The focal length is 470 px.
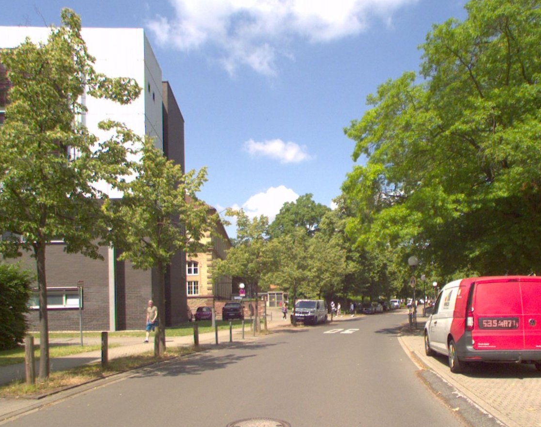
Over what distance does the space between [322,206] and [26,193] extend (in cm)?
5844

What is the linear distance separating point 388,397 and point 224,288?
6858 centimetres

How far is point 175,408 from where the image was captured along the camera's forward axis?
6.28 meters

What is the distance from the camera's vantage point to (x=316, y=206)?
68915mm

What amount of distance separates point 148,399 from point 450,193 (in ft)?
55.8

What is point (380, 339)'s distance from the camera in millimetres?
18572

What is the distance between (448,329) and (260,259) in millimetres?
18402

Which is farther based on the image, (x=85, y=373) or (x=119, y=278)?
(x=119, y=278)

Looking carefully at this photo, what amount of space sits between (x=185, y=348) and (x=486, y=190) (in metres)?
12.7

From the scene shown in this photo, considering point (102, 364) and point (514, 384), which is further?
point (102, 364)

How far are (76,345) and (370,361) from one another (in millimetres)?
12894

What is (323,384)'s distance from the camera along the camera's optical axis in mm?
7847

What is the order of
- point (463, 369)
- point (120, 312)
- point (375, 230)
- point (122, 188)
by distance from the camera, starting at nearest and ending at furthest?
point (463, 369) → point (122, 188) → point (375, 230) → point (120, 312)

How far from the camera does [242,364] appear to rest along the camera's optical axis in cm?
1123

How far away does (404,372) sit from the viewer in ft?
29.7

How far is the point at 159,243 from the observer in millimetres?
14704

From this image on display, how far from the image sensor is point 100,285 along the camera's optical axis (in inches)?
1092

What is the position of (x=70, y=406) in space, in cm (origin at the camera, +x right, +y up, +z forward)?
(-308, -293, 696)

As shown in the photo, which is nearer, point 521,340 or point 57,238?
point 521,340

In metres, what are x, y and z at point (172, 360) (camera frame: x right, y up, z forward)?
(-2.72, -4.04, 12.69)

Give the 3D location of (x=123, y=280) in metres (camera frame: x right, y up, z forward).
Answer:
(-8.62, -3.96, 27.83)

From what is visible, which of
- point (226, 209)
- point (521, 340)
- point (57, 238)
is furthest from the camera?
point (226, 209)

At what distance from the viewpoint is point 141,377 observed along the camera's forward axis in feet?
31.5
